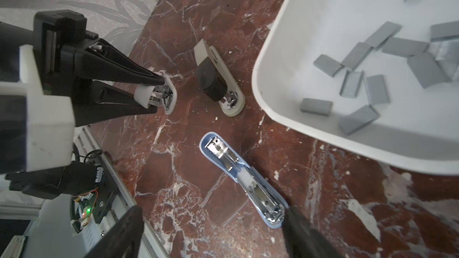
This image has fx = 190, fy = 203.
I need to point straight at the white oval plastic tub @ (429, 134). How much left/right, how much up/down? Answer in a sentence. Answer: Shift it 16.4cm right and 0.5cm up.
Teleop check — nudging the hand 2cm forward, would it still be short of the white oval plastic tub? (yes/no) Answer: Yes
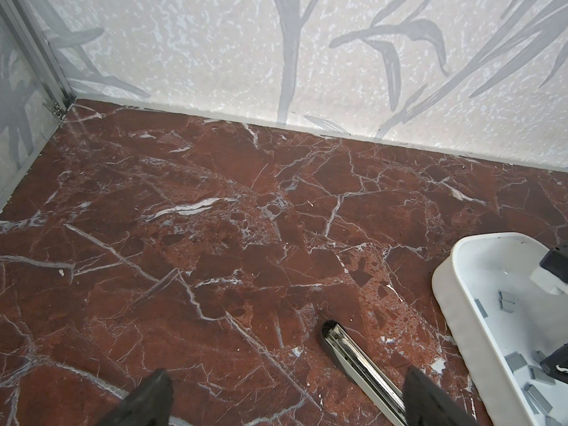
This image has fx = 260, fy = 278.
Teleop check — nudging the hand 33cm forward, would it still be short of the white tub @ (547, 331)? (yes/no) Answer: No
